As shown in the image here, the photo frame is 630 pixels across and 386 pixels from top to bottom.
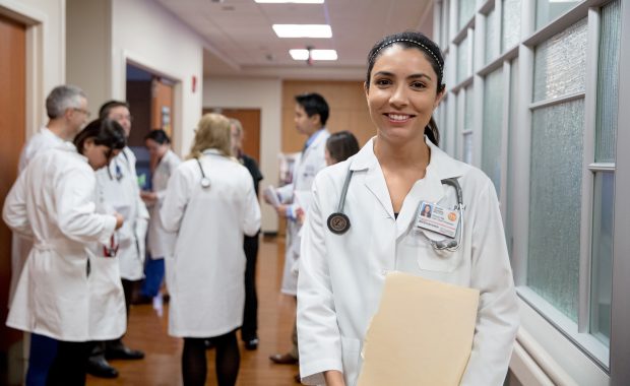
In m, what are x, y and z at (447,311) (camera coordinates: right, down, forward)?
(0.28, 0.25, 1.35)

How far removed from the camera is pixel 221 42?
8445mm

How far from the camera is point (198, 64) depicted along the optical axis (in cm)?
798

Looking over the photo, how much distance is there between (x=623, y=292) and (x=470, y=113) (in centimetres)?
265

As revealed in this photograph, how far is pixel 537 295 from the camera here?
7.68 feet

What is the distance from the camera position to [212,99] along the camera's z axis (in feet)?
38.1

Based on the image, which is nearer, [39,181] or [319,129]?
[39,181]

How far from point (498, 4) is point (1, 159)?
106 inches

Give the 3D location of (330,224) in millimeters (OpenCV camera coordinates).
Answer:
(36, 73, 1450)

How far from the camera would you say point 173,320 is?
3.18 m

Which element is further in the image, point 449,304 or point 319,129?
point 319,129

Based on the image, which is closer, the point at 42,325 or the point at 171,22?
the point at 42,325

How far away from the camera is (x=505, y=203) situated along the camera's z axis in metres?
2.73

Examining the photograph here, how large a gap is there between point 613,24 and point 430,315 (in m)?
0.86

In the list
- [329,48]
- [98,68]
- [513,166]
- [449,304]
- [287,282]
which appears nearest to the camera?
[449,304]

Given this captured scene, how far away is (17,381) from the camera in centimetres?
361

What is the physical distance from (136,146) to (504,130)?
5.25m

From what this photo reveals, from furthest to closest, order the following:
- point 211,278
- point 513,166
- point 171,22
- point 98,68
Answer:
point 171,22, point 98,68, point 211,278, point 513,166

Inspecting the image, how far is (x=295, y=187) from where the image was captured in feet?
13.5

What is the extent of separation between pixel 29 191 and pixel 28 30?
1281mm

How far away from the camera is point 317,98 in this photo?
4164mm

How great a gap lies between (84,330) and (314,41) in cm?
606

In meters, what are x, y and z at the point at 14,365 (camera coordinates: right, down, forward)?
(-1.69, 0.97, 3.56)
